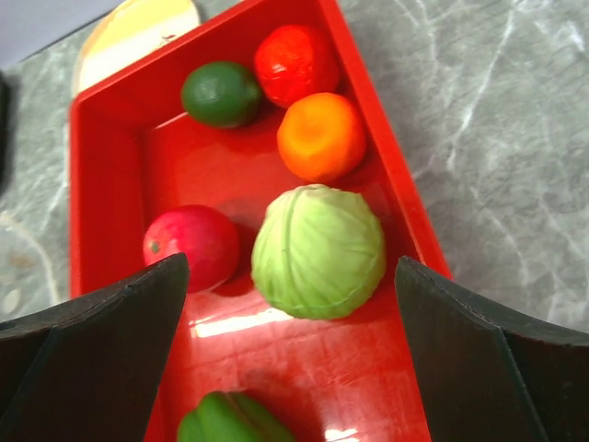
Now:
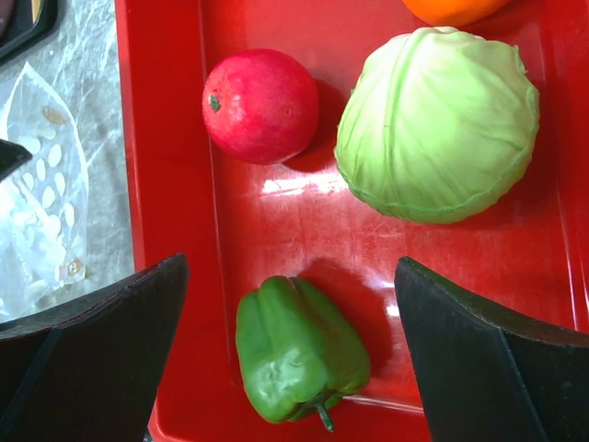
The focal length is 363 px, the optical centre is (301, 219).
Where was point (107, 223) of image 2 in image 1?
hidden
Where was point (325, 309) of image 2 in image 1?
[259, 415]
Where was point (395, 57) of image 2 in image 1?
[284, 206]
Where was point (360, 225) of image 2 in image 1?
[282, 334]
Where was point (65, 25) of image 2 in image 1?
[8, 194]
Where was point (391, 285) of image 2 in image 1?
[314, 382]
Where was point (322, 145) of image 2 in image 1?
[245, 273]
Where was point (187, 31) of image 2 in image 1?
[128, 194]
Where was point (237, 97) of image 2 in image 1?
[174, 241]
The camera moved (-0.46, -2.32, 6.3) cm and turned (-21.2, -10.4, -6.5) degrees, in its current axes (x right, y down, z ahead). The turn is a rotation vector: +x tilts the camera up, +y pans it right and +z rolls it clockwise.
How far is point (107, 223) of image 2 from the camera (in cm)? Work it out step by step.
In image 1: hidden, so can't triangulate
Depth by eye ~ 41.5 cm
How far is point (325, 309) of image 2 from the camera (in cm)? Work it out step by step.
In image 1: (259, 415)
Lens distortion: small
Without the rotation = (259, 415) rotated by (21.2, 10.4, 6.5) degrees = (314, 262)
Parallax in y = 262 - 309 = -47 px
Pixels from centre = 262 - 219 = 43 px
Depth = (focal length * move down - pixels from centre * move ahead) / parallax = (363 * (-2.32) - 43 * 6.3) / (-47) = (-842.16 - 270.9) / (-47) = -1113.06 / (-47) = 23.7 cm
